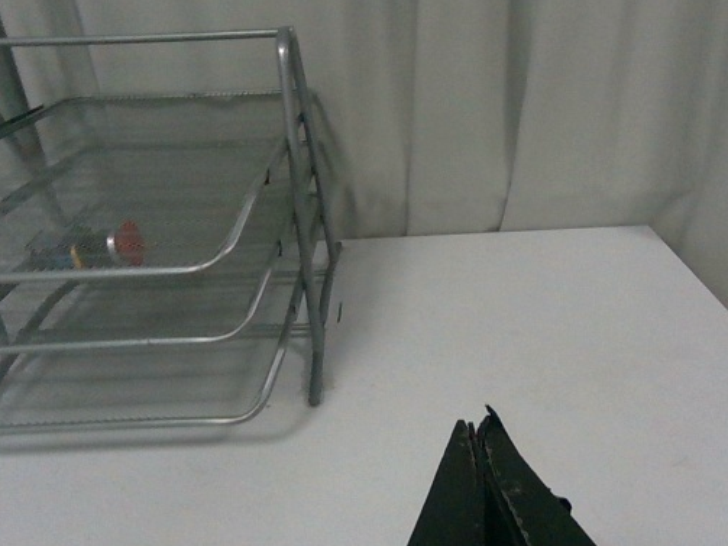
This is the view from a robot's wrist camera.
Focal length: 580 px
[request] The spot at (x=578, y=173) is less than 400mm from camera, true?
[reply] No
[request] Which is at a greater distance from the camera, the spot at (x=685, y=49) or the spot at (x=90, y=458)?
[reply] Of the spot at (x=685, y=49) and the spot at (x=90, y=458), the one sitting further away is the spot at (x=685, y=49).
[request] Which is the more faraway one, the spot at (x=631, y=81) or the spot at (x=695, y=481)?
[reply] Of the two, the spot at (x=631, y=81) and the spot at (x=695, y=481), the farther is the spot at (x=631, y=81).
[request] Say how far the spot at (x=533, y=364) is from the spot at (x=685, y=49). Roughly is fine.
[reply] Straight-line distance, the spot at (x=533, y=364) to the spot at (x=685, y=49): 375mm.
[request] Which object has the greater depth, the spot at (x=533, y=364) or the spot at (x=533, y=480)?
[reply] Of the two, the spot at (x=533, y=364) and the spot at (x=533, y=480), the farther is the spot at (x=533, y=364).
